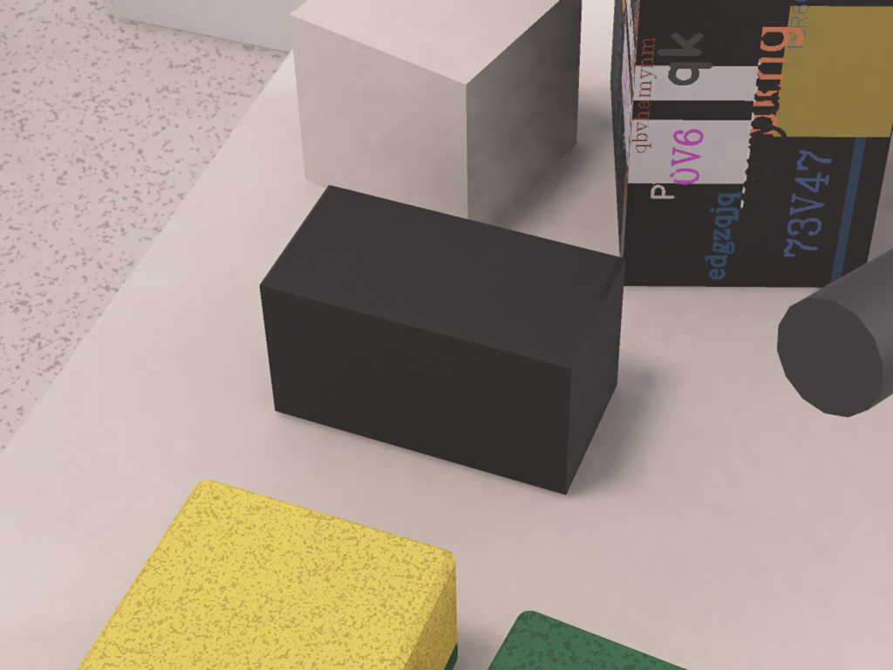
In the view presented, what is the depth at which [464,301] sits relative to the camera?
0.447m

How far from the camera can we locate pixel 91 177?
203.0 centimetres

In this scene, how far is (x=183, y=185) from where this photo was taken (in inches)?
79.40

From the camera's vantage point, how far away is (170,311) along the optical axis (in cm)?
51.8

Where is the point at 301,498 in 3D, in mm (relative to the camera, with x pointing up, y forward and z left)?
(-42, 467, 37)

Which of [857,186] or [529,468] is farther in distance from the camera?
[857,186]

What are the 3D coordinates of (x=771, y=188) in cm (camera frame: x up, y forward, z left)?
(4.0, 49.3, -8.8)

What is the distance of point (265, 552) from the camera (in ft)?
1.327

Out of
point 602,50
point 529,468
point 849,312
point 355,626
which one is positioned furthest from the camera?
point 602,50

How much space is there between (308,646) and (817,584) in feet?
0.437

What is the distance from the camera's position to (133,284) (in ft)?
1.725

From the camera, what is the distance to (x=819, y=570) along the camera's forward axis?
447mm

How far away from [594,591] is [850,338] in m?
0.155

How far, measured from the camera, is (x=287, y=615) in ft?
1.286

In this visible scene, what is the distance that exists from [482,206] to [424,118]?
0.115ft
